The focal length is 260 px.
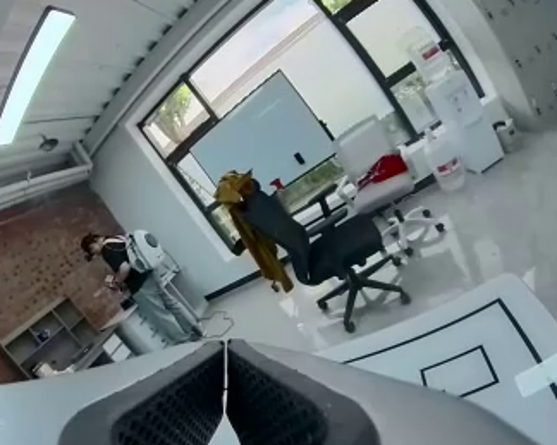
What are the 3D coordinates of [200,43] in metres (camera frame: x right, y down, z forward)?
(-0.743, -1.870, 2.288)

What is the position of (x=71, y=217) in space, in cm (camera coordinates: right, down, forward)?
(-255.7, -5.3, 259.9)

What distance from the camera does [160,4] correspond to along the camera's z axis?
5.626 ft

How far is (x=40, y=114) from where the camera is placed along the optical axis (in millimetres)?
1700

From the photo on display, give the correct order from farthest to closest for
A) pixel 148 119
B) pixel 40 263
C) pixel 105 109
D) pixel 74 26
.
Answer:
pixel 148 119 → pixel 105 109 → pixel 40 263 → pixel 74 26

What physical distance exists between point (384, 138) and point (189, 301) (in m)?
2.810

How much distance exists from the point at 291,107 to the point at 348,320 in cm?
168.4

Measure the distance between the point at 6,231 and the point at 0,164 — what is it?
2.375 ft

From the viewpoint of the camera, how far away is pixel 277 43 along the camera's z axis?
96.58 inches

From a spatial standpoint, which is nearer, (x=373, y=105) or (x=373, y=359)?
(x=373, y=359)

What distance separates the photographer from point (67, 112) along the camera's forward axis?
2022 mm

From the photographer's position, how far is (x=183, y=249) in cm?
321.9

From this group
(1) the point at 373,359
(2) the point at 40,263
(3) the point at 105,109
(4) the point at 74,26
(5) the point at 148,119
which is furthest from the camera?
(5) the point at 148,119

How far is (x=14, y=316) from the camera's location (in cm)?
157.4

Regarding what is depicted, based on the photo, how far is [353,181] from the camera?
212.8cm

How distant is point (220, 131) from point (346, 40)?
5.209 feet

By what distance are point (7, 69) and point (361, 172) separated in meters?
2.810

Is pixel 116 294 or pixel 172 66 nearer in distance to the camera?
pixel 172 66

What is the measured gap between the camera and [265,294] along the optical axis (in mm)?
2659

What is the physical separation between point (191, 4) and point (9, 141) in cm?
210.8

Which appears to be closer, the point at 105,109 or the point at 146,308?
the point at 146,308

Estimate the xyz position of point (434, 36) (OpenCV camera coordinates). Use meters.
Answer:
(1.662, -1.833, 2.204)

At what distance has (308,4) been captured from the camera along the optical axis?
225.7 centimetres
